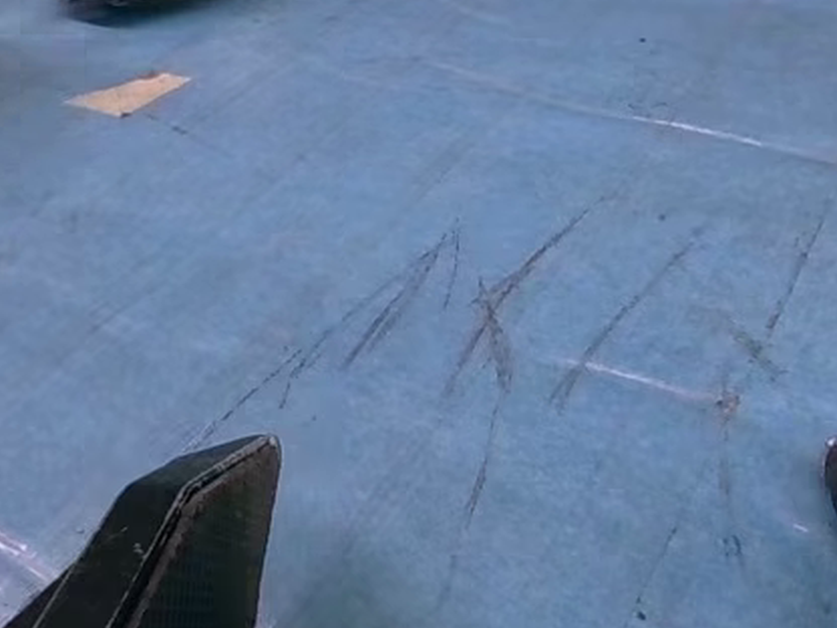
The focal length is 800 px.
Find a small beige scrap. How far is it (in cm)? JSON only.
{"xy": [119, 101], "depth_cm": 22.2}
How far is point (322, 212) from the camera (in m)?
0.17
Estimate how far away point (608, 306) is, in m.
0.14
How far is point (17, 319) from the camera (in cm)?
16.1
